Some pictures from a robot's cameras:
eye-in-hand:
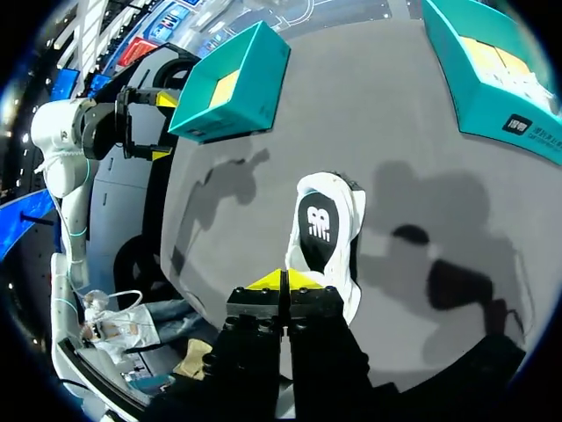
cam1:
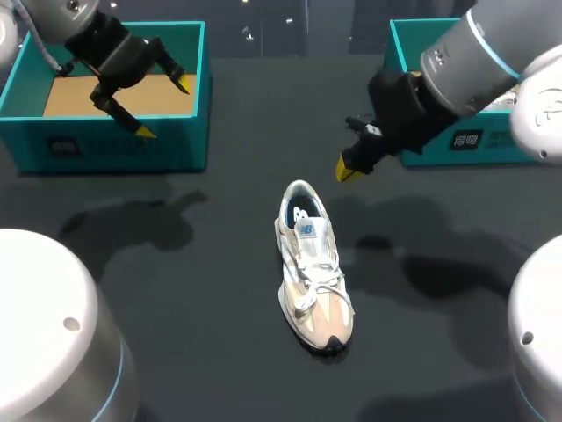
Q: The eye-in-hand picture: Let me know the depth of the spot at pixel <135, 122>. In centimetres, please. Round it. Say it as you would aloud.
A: one hundred sixty-four centimetres
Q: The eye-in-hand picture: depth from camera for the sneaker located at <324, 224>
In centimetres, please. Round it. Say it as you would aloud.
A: twenty-six centimetres
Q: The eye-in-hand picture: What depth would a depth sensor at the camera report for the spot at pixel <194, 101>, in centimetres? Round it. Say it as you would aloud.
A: fifty-seven centimetres
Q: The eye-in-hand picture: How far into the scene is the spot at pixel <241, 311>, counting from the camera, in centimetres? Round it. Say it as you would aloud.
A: seven centimetres
